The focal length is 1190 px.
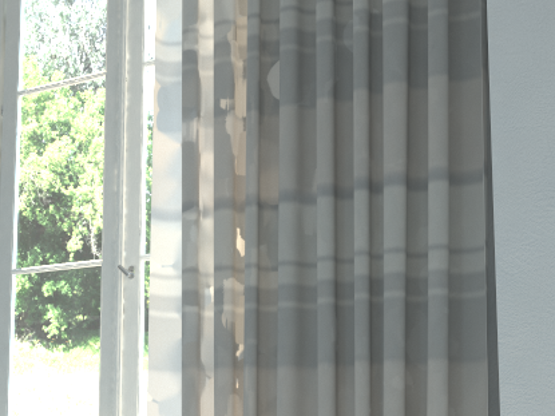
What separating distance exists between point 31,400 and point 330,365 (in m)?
1.21

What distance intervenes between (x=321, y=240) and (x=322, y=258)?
0.05 metres

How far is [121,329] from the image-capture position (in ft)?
11.5

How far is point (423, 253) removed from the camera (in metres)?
2.91

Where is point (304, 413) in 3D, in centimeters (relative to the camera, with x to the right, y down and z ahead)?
(7, 52, 297)

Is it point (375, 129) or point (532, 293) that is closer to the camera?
point (532, 293)

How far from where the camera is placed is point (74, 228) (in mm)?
3704

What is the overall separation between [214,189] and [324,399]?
2.15 feet

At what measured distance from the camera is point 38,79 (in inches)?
153

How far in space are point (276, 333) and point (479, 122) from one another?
74cm

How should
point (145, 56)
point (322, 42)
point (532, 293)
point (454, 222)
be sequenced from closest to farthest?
point (532, 293) → point (454, 222) → point (322, 42) → point (145, 56)

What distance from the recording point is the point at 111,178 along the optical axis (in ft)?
12.0

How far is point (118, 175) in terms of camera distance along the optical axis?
143 inches

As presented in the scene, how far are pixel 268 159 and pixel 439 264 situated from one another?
613 mm

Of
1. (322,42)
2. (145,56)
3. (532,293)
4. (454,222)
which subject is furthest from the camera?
(145,56)

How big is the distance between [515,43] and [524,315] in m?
0.62

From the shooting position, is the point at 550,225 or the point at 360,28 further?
the point at 360,28

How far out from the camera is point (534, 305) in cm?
266

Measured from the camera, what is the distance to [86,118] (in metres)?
3.75

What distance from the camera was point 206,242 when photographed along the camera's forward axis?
127 inches

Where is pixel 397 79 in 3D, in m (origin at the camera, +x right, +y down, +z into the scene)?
(0.29, -0.31, 2.95)

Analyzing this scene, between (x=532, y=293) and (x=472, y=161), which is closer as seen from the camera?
(x=532, y=293)

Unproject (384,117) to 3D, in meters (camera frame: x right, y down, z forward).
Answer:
(0.26, -0.22, 2.96)
